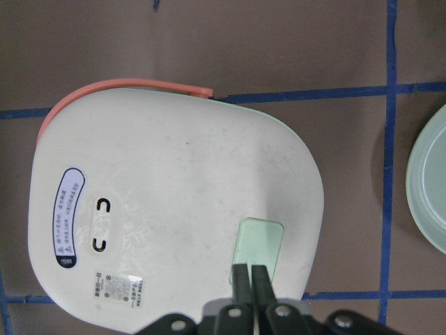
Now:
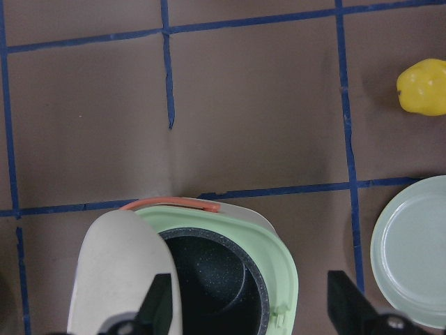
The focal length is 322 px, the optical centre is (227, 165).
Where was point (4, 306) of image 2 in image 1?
out of view
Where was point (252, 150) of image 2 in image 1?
[263, 40]
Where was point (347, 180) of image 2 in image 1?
[384, 83]
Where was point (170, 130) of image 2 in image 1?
[155, 11]
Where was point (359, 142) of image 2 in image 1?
[405, 32]
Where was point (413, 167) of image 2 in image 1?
out of view
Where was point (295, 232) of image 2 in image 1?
[312, 149]
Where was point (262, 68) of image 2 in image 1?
out of view
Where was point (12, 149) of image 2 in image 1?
out of view
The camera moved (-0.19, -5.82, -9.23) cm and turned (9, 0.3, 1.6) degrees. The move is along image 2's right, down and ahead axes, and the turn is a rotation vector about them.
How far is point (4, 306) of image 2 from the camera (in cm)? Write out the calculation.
Same point in image 1: out of view, so can't triangulate
Depth ~ 47.6 cm
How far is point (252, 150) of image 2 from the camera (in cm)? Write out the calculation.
Same point in image 1: (263, 40)
Lens distortion: small
Without the rotation = (263, 40) rotated by (-9, -0.3, -1.6) degrees = (257, 94)
Parallax in y = 94 - 150 = -56 px
Pixels from centre = 94 - 165 = -71 px
Depth = (focal length * move down - pixels from centre * move ahead) / parallax = (322 * (-5.82) - (-71) * (-9.23)) / (-56) = (-1874.04 - 655.33) / (-56) = -2529.37 / (-56) = 45.2 cm
